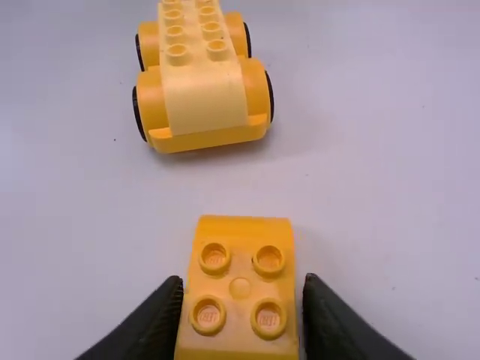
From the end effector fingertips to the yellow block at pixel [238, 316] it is 1.6 cm.
